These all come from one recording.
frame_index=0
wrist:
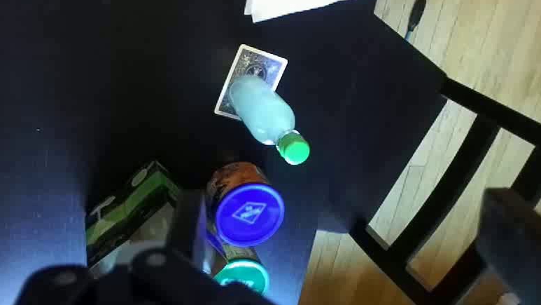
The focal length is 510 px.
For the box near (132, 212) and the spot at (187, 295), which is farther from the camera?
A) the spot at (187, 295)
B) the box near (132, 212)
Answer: B
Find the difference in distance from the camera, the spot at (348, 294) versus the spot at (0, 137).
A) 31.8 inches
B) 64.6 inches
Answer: B
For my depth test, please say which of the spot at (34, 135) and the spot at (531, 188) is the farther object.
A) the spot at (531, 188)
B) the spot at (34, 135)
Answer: A
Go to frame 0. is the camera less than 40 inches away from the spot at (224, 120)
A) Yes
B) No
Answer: A
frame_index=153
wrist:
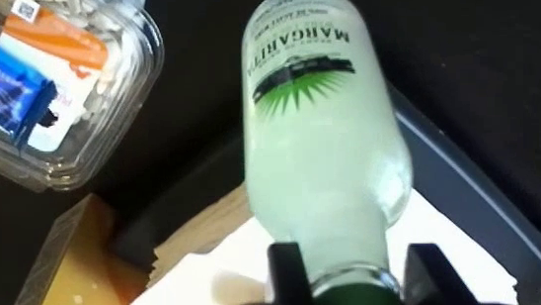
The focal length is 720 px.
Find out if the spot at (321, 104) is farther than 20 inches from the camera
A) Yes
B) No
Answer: B
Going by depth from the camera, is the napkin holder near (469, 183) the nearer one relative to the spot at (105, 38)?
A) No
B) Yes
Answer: A
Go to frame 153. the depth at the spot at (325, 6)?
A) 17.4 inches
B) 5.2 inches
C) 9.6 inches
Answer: C
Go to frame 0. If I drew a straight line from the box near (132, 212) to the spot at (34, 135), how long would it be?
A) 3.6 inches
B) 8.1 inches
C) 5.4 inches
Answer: C
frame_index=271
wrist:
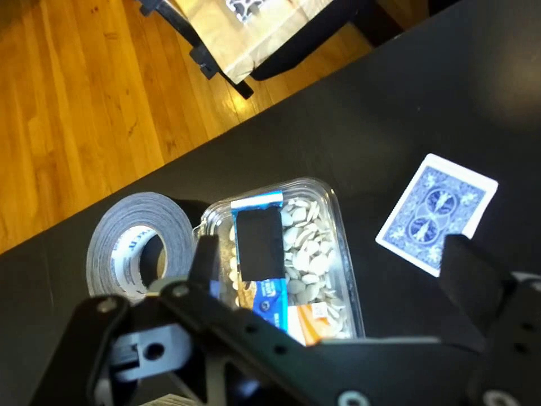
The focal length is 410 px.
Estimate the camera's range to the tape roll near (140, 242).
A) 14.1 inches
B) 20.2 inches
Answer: B
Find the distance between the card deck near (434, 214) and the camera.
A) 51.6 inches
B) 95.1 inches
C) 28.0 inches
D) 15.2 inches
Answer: D
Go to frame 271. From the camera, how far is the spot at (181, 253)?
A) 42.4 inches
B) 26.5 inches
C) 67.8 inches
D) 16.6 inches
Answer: D
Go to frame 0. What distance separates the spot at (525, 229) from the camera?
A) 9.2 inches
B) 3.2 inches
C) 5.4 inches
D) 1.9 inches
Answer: C
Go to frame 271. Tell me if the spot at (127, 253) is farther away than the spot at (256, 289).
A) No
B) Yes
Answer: B
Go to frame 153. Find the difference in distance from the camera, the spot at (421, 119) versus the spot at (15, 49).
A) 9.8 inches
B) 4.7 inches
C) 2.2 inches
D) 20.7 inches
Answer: C
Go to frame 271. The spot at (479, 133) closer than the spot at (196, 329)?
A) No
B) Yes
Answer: A
